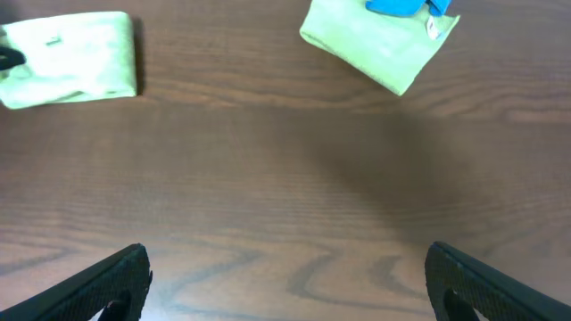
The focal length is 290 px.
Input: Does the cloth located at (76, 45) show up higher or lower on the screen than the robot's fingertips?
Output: higher
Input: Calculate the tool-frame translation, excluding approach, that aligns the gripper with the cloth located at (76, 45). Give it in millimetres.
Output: left 256mm; up 52mm
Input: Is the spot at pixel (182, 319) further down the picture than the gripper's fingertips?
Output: yes
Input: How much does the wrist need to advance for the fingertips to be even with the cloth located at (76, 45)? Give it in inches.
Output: 12.0in
